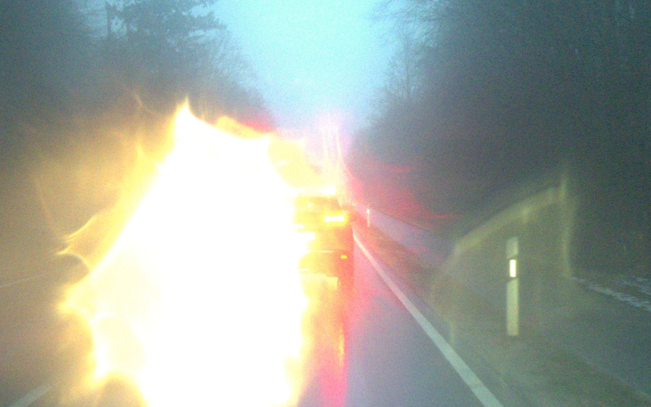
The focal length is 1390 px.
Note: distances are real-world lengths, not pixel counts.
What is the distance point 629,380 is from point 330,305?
928 centimetres

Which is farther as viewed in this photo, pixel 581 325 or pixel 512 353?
pixel 581 325

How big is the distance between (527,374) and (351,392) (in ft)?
29.5

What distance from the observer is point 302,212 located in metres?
20.8

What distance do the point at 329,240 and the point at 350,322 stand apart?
1.27m

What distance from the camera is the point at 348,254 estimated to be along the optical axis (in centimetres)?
2092

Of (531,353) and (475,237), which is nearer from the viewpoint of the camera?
(531,353)

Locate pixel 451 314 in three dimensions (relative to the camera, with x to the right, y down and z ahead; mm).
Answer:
(1662, 1455, 18391)

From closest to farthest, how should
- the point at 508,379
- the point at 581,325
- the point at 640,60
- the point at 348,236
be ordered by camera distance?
1. the point at 508,379
2. the point at 581,325
3. the point at 348,236
4. the point at 640,60

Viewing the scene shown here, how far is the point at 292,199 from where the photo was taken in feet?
68.7

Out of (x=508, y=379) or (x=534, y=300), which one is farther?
(x=534, y=300)

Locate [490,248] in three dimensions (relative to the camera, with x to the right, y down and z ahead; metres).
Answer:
(1.77, 0.48, 14.99)

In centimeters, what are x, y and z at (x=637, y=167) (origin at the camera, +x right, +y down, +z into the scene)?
(1018, -116, 4546)

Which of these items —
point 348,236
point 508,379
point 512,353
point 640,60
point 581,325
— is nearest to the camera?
point 508,379

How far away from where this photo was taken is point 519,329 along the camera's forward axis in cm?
1496

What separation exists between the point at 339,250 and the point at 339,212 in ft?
1.84

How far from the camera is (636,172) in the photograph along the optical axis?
45422 millimetres

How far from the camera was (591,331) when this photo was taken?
1483 cm

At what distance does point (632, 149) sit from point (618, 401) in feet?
118

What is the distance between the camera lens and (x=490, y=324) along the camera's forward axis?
15.0 m

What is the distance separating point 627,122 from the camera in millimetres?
45620

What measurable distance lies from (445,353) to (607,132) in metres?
41.2

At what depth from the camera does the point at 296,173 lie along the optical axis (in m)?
21.1
